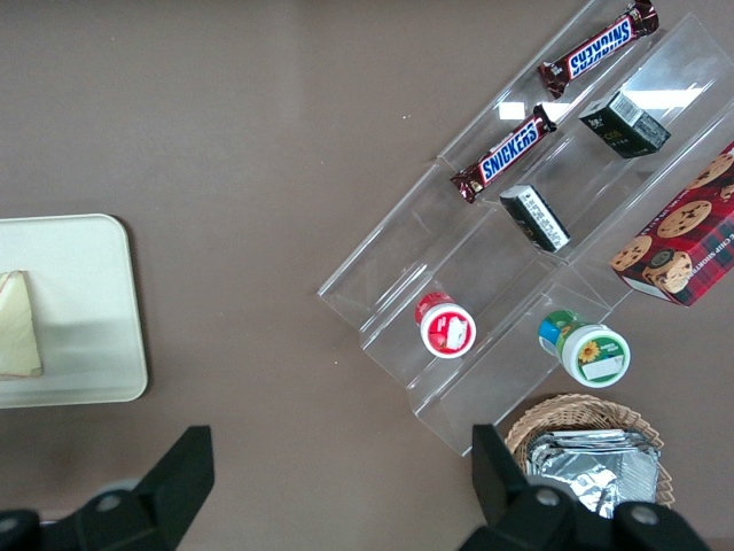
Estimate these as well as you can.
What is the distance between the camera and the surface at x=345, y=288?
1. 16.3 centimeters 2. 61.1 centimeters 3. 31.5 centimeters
2.
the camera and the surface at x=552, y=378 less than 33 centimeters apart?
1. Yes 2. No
2.
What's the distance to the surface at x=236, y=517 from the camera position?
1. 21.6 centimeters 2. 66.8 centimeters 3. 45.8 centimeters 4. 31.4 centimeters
2.
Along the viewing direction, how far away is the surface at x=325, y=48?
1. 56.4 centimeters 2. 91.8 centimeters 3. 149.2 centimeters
1.
